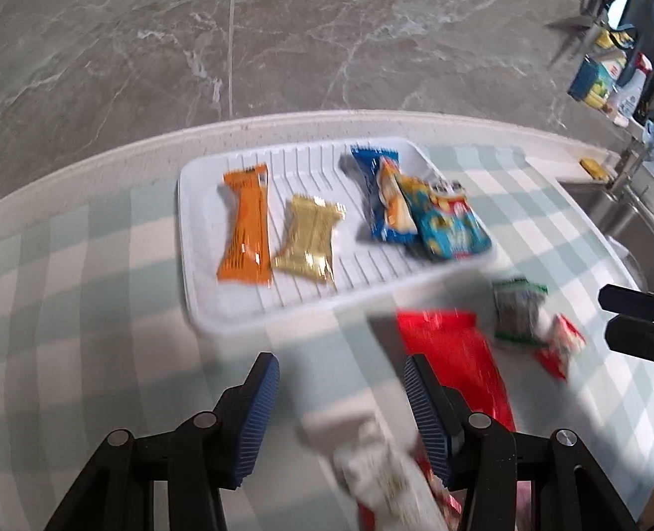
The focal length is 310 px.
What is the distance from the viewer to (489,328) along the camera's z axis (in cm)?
28.0

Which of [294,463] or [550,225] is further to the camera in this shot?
[550,225]

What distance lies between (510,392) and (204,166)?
40.5 cm

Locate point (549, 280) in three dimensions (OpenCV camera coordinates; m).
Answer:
(0.300, 0.015, 0.339)

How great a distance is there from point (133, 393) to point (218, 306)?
0.107 metres

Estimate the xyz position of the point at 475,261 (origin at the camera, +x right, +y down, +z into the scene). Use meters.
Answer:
(0.151, -0.006, 0.289)

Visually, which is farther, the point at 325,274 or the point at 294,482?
the point at 325,274

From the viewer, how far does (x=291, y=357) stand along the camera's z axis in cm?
23.7

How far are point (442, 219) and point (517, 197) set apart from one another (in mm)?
263

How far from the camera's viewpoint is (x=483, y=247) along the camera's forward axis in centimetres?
30.5

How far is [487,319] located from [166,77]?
42.7cm

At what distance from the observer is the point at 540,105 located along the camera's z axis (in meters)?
0.481

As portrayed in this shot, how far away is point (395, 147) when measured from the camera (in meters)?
0.411

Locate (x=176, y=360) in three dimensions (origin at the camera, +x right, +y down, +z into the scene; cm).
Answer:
(-12.2, 7.4, 22.0)

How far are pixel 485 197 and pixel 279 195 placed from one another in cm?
30.8

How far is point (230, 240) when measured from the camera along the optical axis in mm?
303

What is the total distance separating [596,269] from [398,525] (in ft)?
1.639

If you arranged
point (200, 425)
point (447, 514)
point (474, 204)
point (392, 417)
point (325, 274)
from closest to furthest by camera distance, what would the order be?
point (200, 425) < point (447, 514) < point (392, 417) < point (325, 274) < point (474, 204)

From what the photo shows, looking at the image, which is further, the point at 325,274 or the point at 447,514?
the point at 325,274

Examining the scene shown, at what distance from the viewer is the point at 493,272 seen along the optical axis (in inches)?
12.93

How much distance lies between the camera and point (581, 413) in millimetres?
222

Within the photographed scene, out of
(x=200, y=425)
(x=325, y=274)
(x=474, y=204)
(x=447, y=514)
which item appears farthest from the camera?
(x=474, y=204)

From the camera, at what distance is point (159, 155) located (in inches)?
12.08
